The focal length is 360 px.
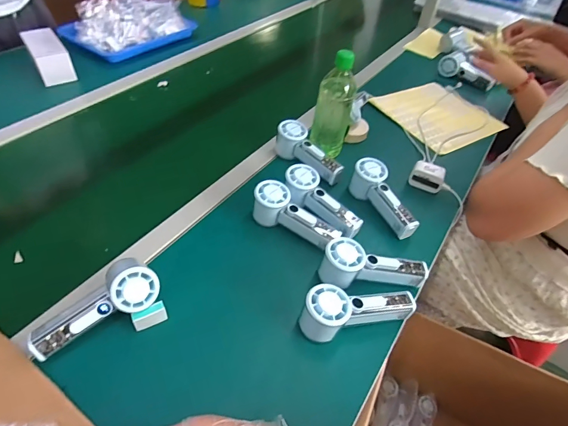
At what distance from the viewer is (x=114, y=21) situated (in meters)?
0.972

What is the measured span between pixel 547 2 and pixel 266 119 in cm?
167.0

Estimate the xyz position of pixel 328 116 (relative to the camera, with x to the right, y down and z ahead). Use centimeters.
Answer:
(8.1, -17.8, 67.4)

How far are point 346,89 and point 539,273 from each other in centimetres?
52.9

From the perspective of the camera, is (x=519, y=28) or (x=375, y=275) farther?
(x=519, y=28)

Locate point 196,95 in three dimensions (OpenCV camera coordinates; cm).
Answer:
(-22.1, -29.7, 91.6)

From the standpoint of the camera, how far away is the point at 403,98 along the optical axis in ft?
2.950

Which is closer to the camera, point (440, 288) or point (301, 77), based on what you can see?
point (440, 288)

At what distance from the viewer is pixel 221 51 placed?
110.2 cm

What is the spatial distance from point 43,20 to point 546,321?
151.6 centimetres

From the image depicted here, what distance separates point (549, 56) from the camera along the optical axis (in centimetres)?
102.4

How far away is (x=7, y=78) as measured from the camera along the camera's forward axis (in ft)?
2.756

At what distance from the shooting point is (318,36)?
151.7 cm

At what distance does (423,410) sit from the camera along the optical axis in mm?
1036

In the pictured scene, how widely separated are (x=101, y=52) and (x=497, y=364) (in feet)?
4.271

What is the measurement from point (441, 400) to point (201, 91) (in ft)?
3.591

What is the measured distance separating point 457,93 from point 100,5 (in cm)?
98.3

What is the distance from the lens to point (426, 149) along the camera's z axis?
2.607 feet

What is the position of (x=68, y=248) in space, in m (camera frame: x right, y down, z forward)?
(-0.333, 0.055, 0.552)

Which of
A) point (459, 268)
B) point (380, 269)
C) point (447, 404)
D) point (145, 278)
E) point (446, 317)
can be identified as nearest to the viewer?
point (145, 278)

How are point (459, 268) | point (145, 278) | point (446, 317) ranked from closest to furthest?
point (145, 278), point (459, 268), point (446, 317)

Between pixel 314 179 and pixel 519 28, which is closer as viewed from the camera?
pixel 314 179

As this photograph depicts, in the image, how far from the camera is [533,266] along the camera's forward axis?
29.05 inches
